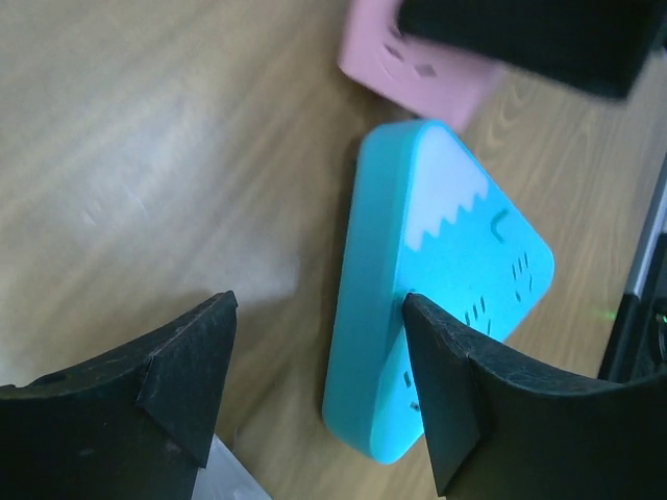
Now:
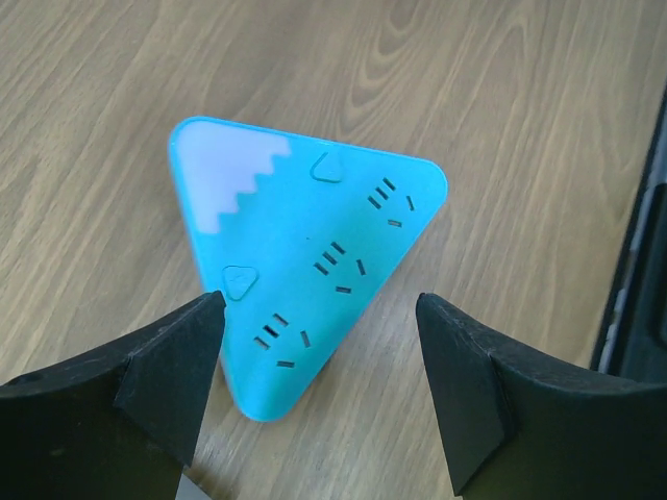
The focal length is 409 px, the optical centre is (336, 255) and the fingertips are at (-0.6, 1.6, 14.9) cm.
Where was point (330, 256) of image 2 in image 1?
[476, 309]
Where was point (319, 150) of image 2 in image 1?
[502, 205]
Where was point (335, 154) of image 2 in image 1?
[509, 214]
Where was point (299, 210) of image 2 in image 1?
[474, 258]
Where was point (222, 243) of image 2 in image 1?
[417, 262]
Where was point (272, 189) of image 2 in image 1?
[464, 226]
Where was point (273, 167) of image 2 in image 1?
[472, 205]
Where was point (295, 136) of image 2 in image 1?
[493, 183]
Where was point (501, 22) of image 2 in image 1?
[577, 125]
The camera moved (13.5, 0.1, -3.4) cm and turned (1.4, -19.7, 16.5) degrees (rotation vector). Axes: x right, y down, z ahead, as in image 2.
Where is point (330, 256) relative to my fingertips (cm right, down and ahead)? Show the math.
Match in image 1: (476, 309)
Lens distortion: small
Corrected for the turn = (476, 309) rotated by (-1.4, 19.7, -16.5) degrees = (676, 257)
Parallax in x = 676 − 330 = 346 px
Pixels from centre = 676 − 336 = 340 px
Depth = (focal length × move right − pixels from centre × move ahead) / parallax = (409 × 13.5 − 340 × (-3.4)) / 346 = (5521.5 − (-1156)) / 346 = 6677.5 / 346 = 19.3 cm
Right of the camera = (x − centre x) × depth / focal length = (330 − 336) × 19.3 / 409 = -0.3 cm
Down from the camera = (y − centre y) × depth / focal length = (256 − 255) × 19.3 / 409 = 0.0 cm
Offset = (right, down, depth) − fingertips = (-0.3, 0.0, 19.3) − (-0.6, 1.6, 14.9) = (0.3, -1.6, 4.4) cm
Between the fingers? no
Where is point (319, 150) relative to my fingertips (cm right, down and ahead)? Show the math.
Match in image 1: (502, 205)
Lens distortion: small
Corrected for the turn = (502, 205) rotated by (-1.4, 19.7, -16.5) degrees = (670, 126)
Parallax in x = 670 − 319 = 351 px
Pixels from centre = 670 − 336 = 334 px
Depth = (focal length × move right − pixels from centre × move ahead) / parallax = (409 × 13.5 − 334 × (-3.4)) / 351 = (5521.5 − (-1135.6)) / 351 = 6657.1 / 351 = 19.0 cm
Right of the camera = (x − centre x) × depth / focal length = (319 − 336) × 19.0 / 409 = -0.8 cm
Down from the camera = (y − centre y) × depth / focal length = (150 − 255) × 19.0 / 409 = -4.9 cm
Offset = (right, down, depth) − fingertips = (-0.8, -4.9, 19.0) − (-0.6, 1.6, 14.9) = (-0.2, -6.5, 4.1) cm
Between the fingers? no
